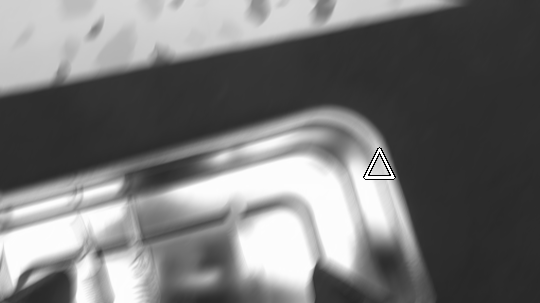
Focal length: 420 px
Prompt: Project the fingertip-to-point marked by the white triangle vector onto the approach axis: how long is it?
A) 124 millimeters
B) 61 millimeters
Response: B

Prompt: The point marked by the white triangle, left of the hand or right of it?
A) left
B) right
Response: B

